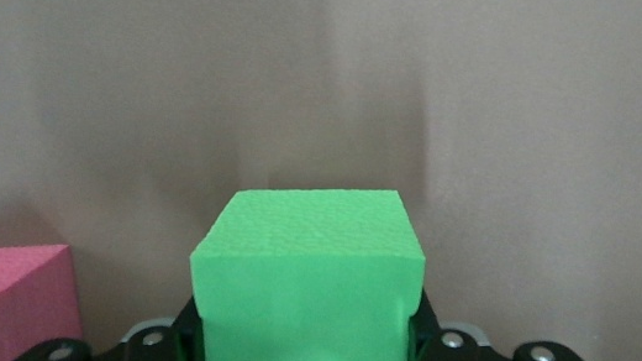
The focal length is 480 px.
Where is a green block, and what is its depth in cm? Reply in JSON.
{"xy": [308, 277], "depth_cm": 12.1}
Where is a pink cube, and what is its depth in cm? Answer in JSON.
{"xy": [9, 296], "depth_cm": 15.3}
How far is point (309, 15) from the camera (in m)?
0.176
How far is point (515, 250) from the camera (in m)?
0.193
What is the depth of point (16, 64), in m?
0.177
